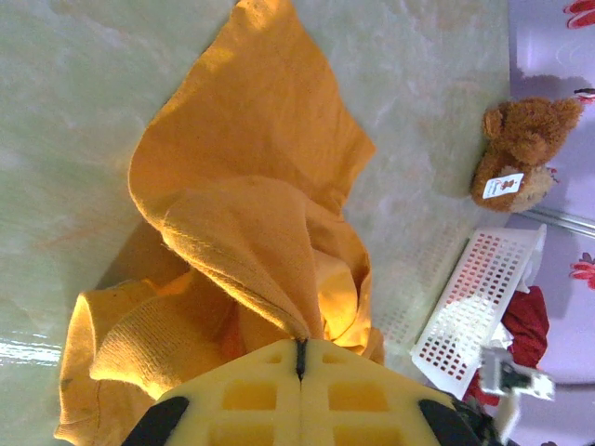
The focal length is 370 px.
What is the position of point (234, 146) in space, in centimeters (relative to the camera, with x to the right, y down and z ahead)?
(-3.7, -4.5, 21.5)

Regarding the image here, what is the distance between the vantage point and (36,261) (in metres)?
0.16

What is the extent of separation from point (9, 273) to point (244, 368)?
134mm

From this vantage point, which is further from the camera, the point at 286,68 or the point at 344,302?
the point at 344,302

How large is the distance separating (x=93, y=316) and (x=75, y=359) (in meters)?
0.04

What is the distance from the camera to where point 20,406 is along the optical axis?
0.570 feet

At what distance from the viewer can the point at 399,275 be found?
18.96 inches

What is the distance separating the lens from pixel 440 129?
42.1 centimetres

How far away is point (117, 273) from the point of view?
18.7cm

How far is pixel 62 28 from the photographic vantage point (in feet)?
0.45

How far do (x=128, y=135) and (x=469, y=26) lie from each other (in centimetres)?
38.0

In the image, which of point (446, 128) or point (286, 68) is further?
point (446, 128)

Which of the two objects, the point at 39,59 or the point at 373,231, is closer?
the point at 39,59

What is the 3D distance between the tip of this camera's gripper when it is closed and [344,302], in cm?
19.8

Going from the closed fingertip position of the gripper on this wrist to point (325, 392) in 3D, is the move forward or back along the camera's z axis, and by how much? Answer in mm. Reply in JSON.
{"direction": "back", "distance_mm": 28}

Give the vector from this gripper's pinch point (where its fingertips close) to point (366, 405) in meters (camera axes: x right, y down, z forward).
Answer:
(0.013, 0.007, -0.023)

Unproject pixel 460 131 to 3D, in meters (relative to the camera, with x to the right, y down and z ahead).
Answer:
(0.211, -0.118, 0.469)

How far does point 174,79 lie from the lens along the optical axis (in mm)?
175

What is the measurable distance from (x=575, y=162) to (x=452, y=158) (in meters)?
0.40

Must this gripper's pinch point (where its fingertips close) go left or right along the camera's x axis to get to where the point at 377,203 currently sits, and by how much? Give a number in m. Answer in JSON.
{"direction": "right", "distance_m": 0.080}

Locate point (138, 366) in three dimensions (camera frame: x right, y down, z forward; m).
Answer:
(-0.063, 0.057, 0.143)

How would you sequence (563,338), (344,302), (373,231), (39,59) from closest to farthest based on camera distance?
(39,59) → (344,302) → (373,231) → (563,338)

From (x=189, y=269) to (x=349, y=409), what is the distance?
6.33 inches

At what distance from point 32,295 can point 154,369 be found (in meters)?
0.07

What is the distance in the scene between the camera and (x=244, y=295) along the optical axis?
0.11 meters

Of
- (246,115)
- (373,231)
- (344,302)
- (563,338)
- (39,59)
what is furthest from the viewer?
(563,338)

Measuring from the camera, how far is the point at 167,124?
0.18 metres
